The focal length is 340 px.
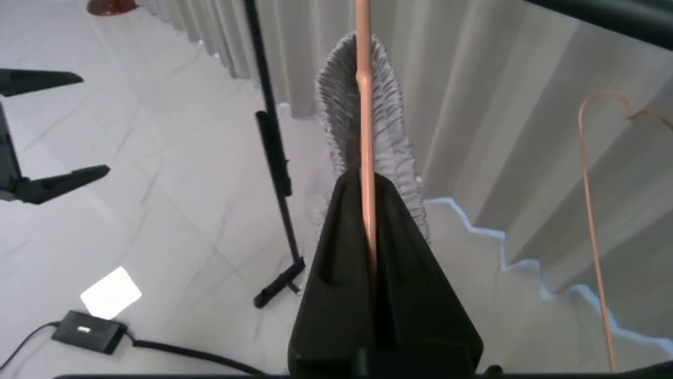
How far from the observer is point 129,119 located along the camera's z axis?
71.19 inches

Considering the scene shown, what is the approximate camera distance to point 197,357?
109.9 centimetres

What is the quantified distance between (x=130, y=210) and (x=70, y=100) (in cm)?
94.6

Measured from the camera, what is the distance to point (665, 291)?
0.916 m

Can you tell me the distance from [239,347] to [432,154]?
0.944 meters

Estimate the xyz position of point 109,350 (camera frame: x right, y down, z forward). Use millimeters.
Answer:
(-718, 529, 1094)

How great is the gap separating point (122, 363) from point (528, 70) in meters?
1.475

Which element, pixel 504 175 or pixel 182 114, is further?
pixel 182 114

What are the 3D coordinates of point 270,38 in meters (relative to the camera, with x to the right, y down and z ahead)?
(-0.270, -0.661, 1.516)

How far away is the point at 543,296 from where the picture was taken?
1183mm

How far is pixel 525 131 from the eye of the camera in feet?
3.017

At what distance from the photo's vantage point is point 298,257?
3.953ft

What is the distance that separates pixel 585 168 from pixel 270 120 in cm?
77.3

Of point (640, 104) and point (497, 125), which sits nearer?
point (640, 104)

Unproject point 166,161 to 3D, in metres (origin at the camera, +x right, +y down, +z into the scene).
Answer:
(-0.786, -0.122, 1.626)

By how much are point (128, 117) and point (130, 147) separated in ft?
0.784

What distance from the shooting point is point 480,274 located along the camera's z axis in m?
1.237

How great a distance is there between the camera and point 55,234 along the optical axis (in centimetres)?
137.7

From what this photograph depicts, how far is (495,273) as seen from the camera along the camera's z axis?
1238 millimetres

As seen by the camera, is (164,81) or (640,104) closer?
(640,104)

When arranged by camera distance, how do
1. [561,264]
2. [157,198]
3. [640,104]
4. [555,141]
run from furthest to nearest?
[157,198] → [561,264] → [555,141] → [640,104]

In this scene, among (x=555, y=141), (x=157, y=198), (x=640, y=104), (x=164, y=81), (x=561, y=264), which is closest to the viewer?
(x=640, y=104)

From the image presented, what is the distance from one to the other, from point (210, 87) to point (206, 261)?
1111mm
